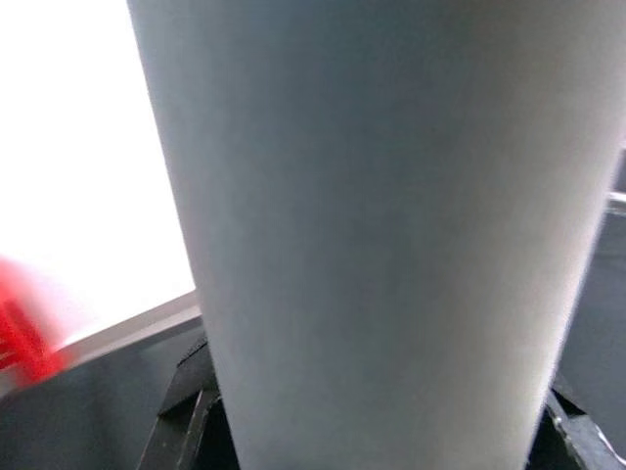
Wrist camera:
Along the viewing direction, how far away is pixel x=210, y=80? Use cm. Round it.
4 centimeters
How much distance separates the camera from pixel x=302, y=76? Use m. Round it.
0.04 meters
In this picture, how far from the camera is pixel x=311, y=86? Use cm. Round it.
4 centimeters
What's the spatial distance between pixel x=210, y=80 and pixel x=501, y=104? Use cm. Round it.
3 centimeters
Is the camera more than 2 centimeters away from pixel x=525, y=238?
yes
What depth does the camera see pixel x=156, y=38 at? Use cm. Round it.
4 centimeters
